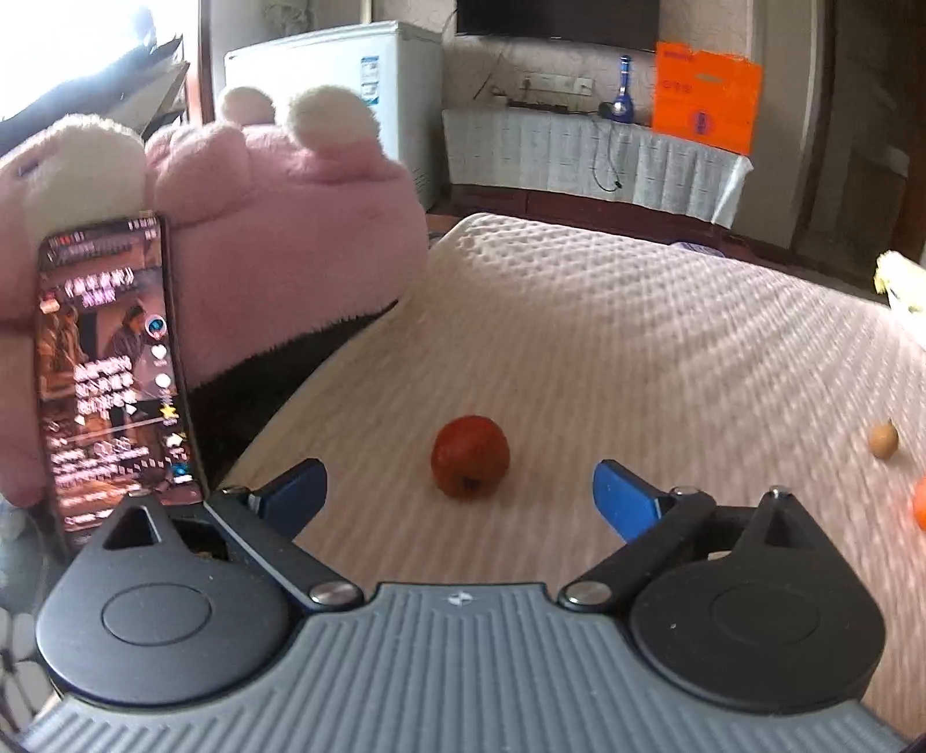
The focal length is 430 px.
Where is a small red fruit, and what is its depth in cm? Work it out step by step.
Pixel: (470, 456)
Opposite edges: (430, 460), (509, 454)
Apparent size = sqrt((509 - 430)^2 + (460 - 454)^2) = 79 px
True size: about 3.3 cm
Depth = focal length * true size / apparent size = 430 * 3.3 / 79 = 18.0 cm
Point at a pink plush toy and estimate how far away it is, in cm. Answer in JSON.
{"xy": [297, 231], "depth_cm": 21.1}
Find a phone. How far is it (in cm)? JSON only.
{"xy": [114, 419], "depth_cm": 14.0}
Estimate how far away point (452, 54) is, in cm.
170.6
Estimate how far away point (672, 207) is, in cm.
149.0
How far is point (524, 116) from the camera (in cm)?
147.0
